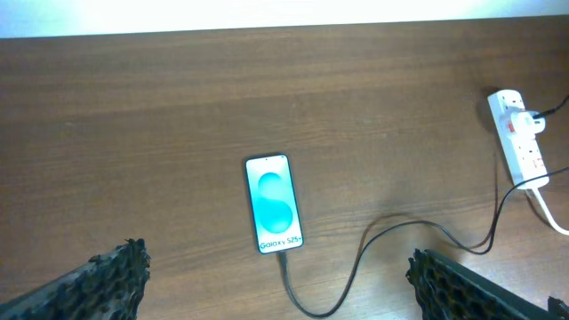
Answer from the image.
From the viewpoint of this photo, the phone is 497 mm away.
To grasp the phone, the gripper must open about 73 mm.
